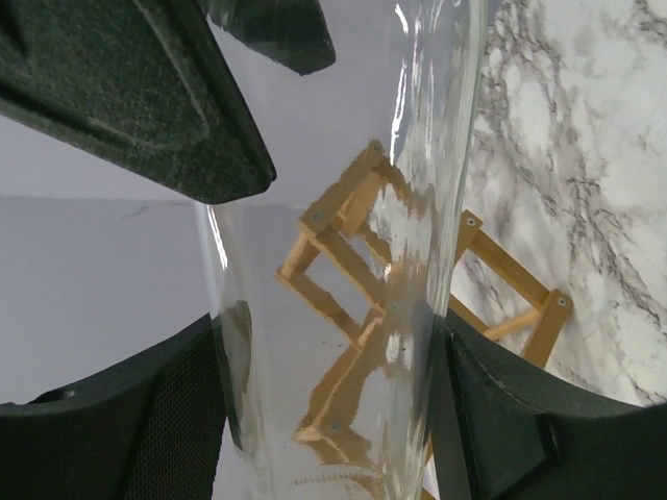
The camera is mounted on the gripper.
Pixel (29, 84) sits 6.5 cm from the camera.
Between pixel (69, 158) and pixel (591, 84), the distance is 66.7 cm.
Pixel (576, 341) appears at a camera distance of 38.0 cm.
